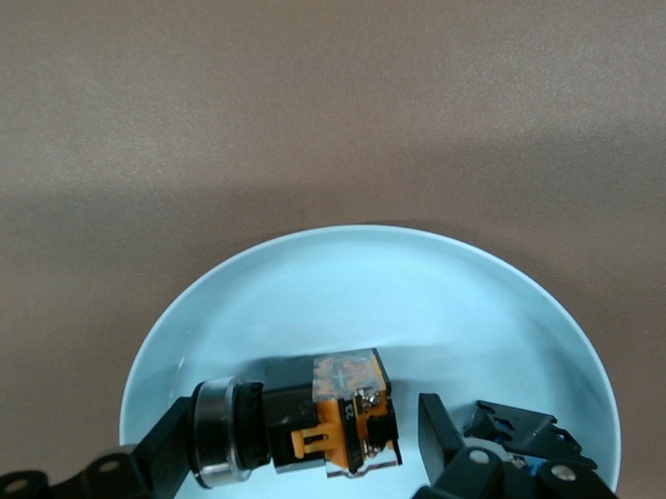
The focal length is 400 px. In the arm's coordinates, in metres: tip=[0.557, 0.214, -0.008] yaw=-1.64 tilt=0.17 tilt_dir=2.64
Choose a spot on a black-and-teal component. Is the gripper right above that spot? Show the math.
Black-and-teal component: at (356, 414)
Spot straight below the gripper: (310, 406)
Error right in the image: about 0.020 m
Error up in the image: about 0.021 m
Image right, in the arm's axes = (cos(yaw), sin(yaw)) = (cos(-1.64), sin(-1.64)) = (-0.069, -0.998)
Image up, in the arm's axes = (-sin(yaw), cos(yaw)) = (0.998, -0.069)
Move = error right * image right + error up * image up = 0.020 * (-0.069, -0.998) + 0.021 * (0.998, -0.069) = (0.020, -0.021) m
Goal = tip + move = (0.557, 0.214) + (0.020, -0.021) = (0.577, 0.193) m
Length of the move = sqrt(0.020^2 + (-0.021)^2) = 0.029 m
Lined up (within 0.02 m)? 0.029 >= 0.02, so no
